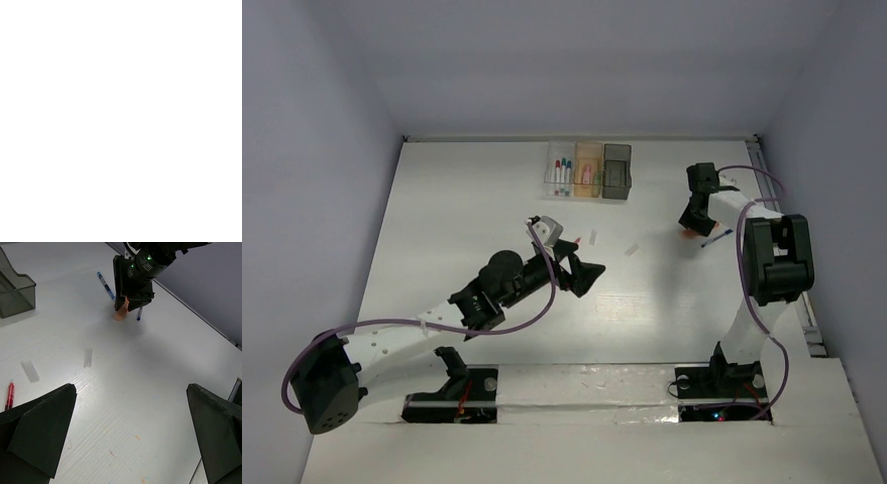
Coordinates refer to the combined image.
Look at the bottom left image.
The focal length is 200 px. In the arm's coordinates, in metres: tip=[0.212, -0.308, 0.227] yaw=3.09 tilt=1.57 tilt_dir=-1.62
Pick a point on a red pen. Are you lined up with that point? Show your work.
Red pen: pixel (10, 395)
Spot straight below the gripper: (89, 457)
Error right in the picture ≈ -0.138 m
Error up in the picture ≈ 0.077 m
Picture right, in the arm's axes = (cos(yaw), sin(yaw)) = (cos(3.09), sin(3.09)) = (-0.999, 0.052)
Picture up, in the arm's axes = (-sin(yaw), cos(yaw)) = (-0.052, -0.999)
Move = error right · picture right + error up · picture up = -0.138 · (-0.999, 0.052) + 0.077 · (-0.052, -0.999) = (0.134, -0.084) m
Goal = tip + move = (0.212, -0.308) + (0.134, -0.084) = (0.346, -0.392) m
Length of the move = √(0.134² + (-0.084)²) = 0.158 m
Lined up (within 0.02 m)? 0.158 ≥ 0.02, so no
